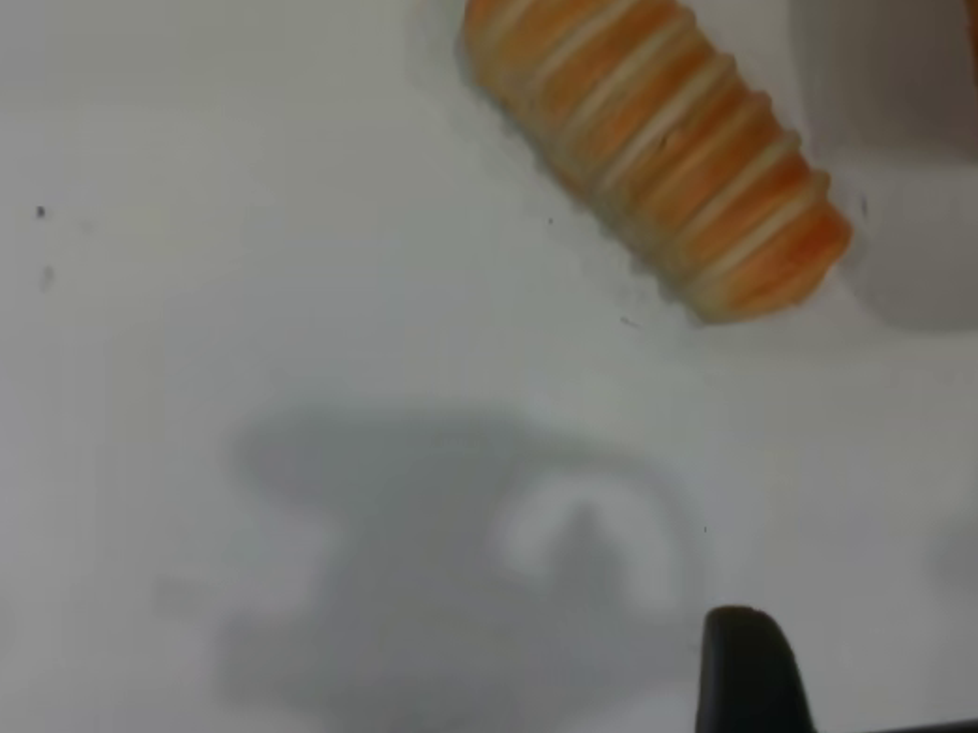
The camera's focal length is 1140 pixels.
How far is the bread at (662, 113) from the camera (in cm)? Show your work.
True span ≈ 6.5 cm
Opposite edges: (573, 195), (726, 55)
Apparent span = √((726 - 573)² + (195 - 55)²) = 207 px
Distance = focal length · true span / apparent span = 1140 · 6.5 / 207 = 35.8 cm
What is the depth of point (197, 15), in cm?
37.9
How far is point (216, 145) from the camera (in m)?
0.378
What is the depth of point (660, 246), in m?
0.365
